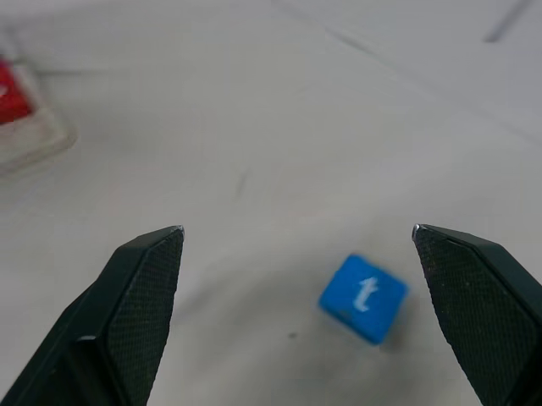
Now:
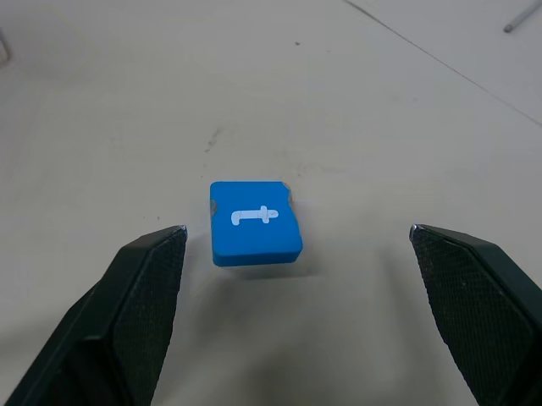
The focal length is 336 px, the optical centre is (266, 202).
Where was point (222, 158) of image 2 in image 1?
[234, 201]
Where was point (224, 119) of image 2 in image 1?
[233, 164]
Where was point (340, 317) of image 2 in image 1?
[339, 329]
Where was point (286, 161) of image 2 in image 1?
[288, 197]
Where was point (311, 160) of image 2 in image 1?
[309, 193]
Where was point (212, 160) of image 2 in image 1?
[226, 203]
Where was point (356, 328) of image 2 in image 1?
[352, 338]
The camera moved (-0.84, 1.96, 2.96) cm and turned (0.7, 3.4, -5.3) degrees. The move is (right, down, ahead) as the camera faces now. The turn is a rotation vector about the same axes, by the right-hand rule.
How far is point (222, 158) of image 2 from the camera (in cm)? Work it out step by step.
Same point in image 1: (234, 201)
Lens distortion: small
Without the rotation = (234, 201) rotated by (-0.7, -3.4, 5.3) degrees = (214, 201)
Parallax in y = 201 − 158 = 43 px
Pixels from centre = 201 − 202 = -1 px
Depth = (focal length × move down − pixels from centre × move ahead) / parallax = (336 × 1.96 − (-1) × 2.96) / 43 = (658.56 − (-2.96)) / 43 = 661.52 / 43 = 15.4 cm
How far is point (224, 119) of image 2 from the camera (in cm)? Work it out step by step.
Same point in image 1: (233, 164)
Lens distortion: small
Without the rotation = (233, 164) rotated by (-0.7, -3.4, 5.3) degrees = (216, 164)
Parallax in y = 164 − 119 = 45 px
Pixels from centre = 164 − 202 = -38 px
Depth = (focal length × move down − pixels from centre × move ahead) / parallax = (336 × 1.96 − (-38) × 2.96) / 45 = (658.56 − (-112.48)) / 45 = 771.04 / 45 = 17.1 cm
